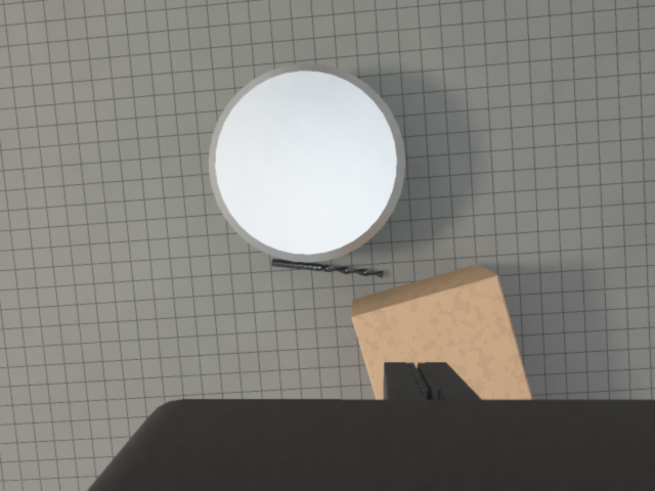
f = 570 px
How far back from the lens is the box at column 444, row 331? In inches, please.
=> ~9.2 inches
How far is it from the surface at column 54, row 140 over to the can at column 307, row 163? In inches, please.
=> ~5.3 inches
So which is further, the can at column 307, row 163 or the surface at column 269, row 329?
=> The surface at column 269, row 329
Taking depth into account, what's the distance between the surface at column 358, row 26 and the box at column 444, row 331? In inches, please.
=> ~5.8 inches
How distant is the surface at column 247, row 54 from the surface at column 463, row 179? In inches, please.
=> ~4.7 inches
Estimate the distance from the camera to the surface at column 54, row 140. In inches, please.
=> ~11.1 inches
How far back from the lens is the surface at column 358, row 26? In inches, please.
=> ~10.6 inches
